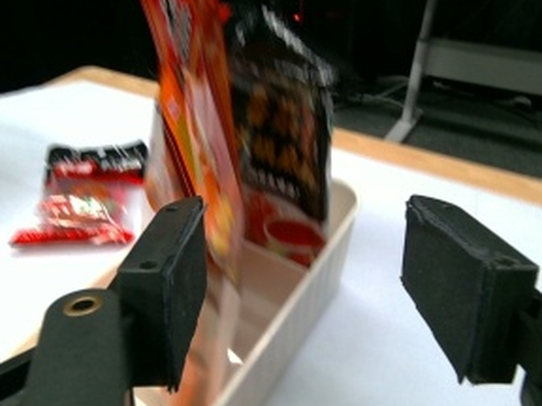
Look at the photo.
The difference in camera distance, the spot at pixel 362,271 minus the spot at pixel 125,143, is -17 centimeters.
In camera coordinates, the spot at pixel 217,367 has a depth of 19 centimeters.
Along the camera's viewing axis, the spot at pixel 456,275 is 8 centimeters out.
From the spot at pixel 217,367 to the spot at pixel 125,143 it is 40 centimeters.
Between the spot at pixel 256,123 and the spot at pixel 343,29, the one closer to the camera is the spot at pixel 256,123.
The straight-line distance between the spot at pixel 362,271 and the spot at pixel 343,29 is 146 centimeters.
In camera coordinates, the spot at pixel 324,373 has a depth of 29 centimeters.
